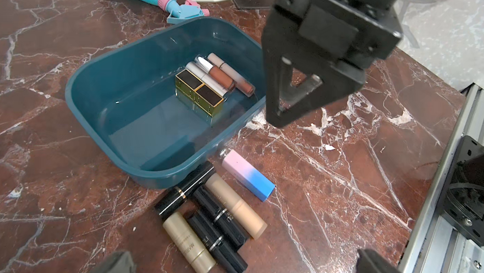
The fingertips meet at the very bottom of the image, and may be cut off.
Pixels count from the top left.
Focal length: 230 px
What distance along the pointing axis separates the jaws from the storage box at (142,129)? 0.21 meters.
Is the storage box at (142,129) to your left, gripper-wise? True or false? True.
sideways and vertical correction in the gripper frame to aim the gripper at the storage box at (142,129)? 0.13 meters to the left, 0.05 meters down.
